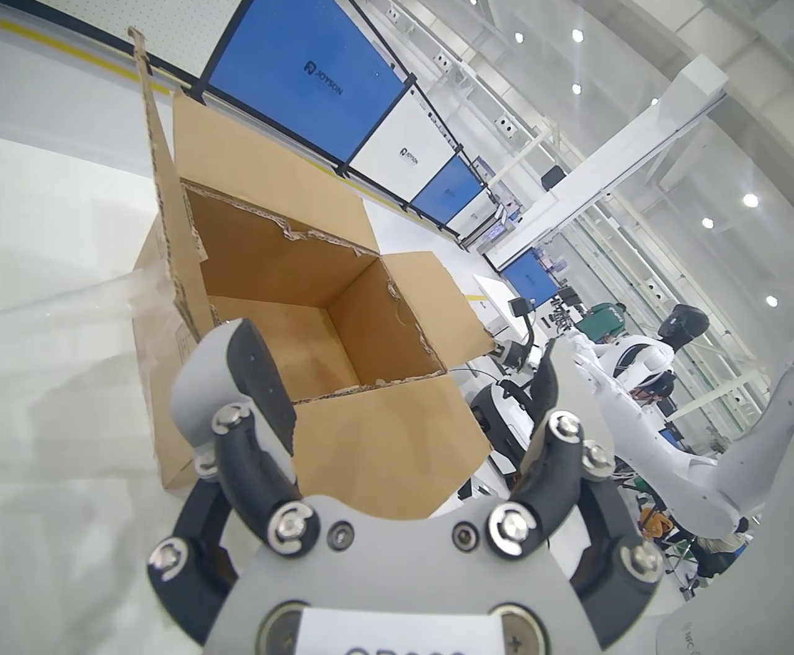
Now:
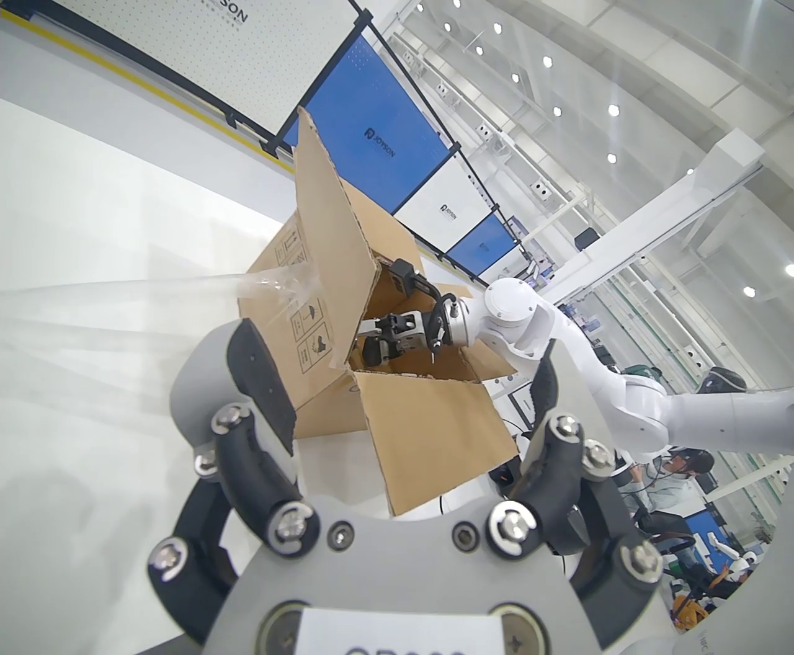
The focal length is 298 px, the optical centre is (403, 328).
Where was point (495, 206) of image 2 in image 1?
[458, 146]
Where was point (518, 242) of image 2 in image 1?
[485, 185]
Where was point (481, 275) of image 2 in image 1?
[449, 223]
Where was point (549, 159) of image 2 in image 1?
[513, 92]
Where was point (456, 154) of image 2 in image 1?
[413, 88]
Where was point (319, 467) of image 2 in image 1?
hidden
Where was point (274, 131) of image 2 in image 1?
[197, 74]
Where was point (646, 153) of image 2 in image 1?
[611, 82]
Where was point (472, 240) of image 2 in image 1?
[437, 187]
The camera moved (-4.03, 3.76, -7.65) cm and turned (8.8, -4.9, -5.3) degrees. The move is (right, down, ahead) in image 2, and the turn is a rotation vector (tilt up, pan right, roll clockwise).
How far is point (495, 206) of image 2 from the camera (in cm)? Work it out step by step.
Match in image 1: (458, 146)
Lens distortion: small
Without the rotation = (458, 146) rotated by (-8.8, 4.9, 5.3) degrees = (493, 207)
Disparity in x = 493 - 495 = -2 px, too small to triangulate
Depth: about 408.7 cm
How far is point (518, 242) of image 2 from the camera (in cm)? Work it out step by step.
Match in image 1: (485, 185)
Lens distortion: small
Without the rotation = (485, 185) rotated by (-8.8, 4.9, 5.3) degrees = (518, 244)
Disparity in y = 244 - 242 = 2 px, too small to triangulate
Depth: about 522.9 cm
